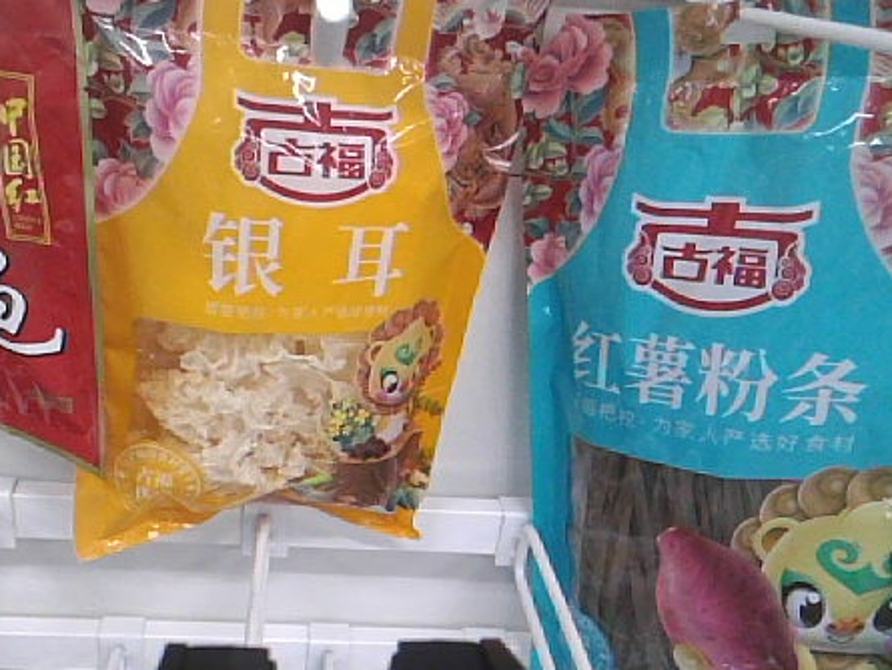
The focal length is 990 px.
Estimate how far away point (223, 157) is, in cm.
38.7
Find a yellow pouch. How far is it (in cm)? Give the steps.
Location: (289, 277)
Opposite edges: (98, 264), (473, 293)
Size in the image = √((473 − 98)² + (293 − 264)²) = 376 px
Real size ≈ 17.0 cm
Depth = focal length × real size ÷ size in the image = 990 × 17.0 ÷ 376 = 44.8 cm
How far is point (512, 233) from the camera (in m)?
0.482
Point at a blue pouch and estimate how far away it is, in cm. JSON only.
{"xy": [740, 376], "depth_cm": 41.3}
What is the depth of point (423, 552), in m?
0.581
